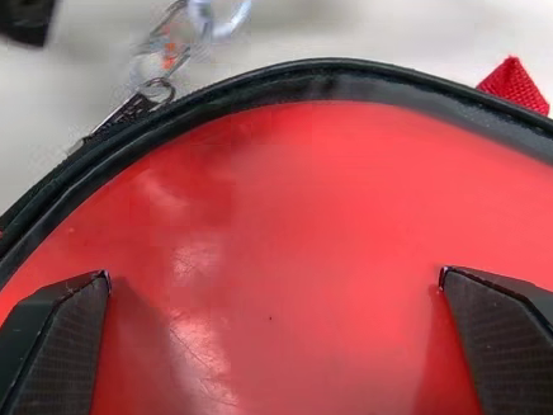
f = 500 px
Which is nearer to us in this shot, pixel (157, 321) or the zip slider located at (143, 99)?
=> pixel (157, 321)
What's the range from the camera to pixel (315, 281)? [cm] Leave out the unit.
=> 10.6
For this image, determine the depth of pixel (146, 207). [cm] Leave out the unit.
=> 11.1
Could you figure out which of pixel (269, 229) and pixel (495, 295) is farther away?
=> pixel (269, 229)
